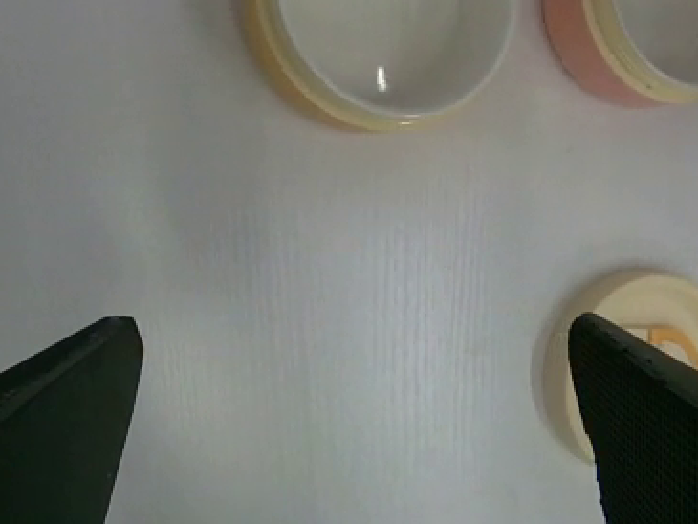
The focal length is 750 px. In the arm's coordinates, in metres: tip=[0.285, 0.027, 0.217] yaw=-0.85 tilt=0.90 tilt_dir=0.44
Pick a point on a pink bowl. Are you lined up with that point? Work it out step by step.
Pink bowl: pixel (568, 27)
Going straight down, the gripper lands at: (203, 274)
Error right in the image ≈ 0.177 m
Error up in the image ≈ 0.119 m
Image right, in the arm's axes = (cos(yaw), sin(yaw)) = (cos(-0.85), sin(-0.85)) = (0.660, -0.751)
Image up, in the arm's axes = (-sin(yaw), cos(yaw)) = (0.751, 0.660)
Move = error right × image right + error up × image up = 0.177 × (0.660, -0.751) + 0.119 × (0.751, 0.660) = (0.206, -0.054) m
Target = tip + move = (0.285, 0.027) + (0.206, -0.054) = (0.491, -0.027) m
Distance to move = √(0.206² + (-0.054)²) = 0.213 m
Lined up (within 0.02 m)? 0.213 ≥ 0.02, so no
